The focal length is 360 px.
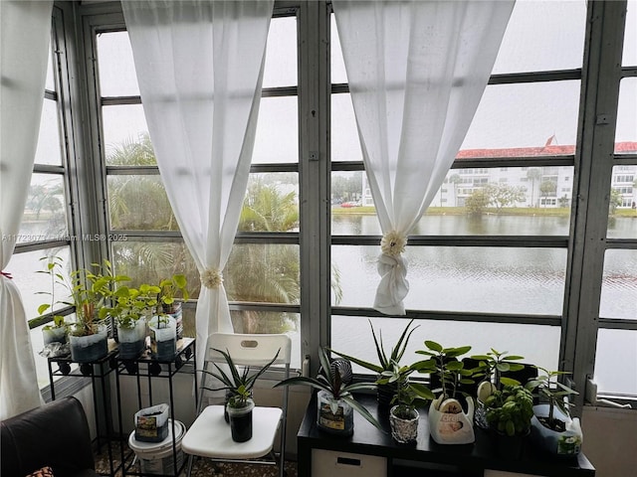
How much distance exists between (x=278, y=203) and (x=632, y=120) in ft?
6.04

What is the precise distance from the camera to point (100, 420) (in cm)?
238

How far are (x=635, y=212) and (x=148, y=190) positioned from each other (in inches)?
105

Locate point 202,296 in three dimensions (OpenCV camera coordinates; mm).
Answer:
(-663, 333, 2074)

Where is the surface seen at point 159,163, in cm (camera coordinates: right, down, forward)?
(-88, -42, 201)

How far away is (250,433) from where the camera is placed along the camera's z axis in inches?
67.1

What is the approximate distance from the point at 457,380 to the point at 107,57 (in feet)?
8.64

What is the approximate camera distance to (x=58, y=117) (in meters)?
2.14

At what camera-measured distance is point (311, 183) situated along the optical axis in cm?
203

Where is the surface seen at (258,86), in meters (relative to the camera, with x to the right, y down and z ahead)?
(-0.32, -0.80, 1.92)

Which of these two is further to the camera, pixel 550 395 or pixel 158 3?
pixel 158 3

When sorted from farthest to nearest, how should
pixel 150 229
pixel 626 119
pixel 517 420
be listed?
pixel 150 229, pixel 626 119, pixel 517 420

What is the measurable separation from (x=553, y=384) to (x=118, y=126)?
2.72m

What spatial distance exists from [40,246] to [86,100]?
3.02 feet

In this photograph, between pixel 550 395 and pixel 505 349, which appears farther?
pixel 505 349

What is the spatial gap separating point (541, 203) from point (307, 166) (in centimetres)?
125

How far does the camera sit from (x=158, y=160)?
6.58 feet

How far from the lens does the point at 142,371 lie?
7.59 feet

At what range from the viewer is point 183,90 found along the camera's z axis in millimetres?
1935

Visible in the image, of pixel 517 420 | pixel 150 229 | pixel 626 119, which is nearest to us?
pixel 517 420

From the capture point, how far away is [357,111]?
5.97 feet

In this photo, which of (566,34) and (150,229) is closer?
(566,34)

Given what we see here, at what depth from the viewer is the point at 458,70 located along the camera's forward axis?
1734 millimetres
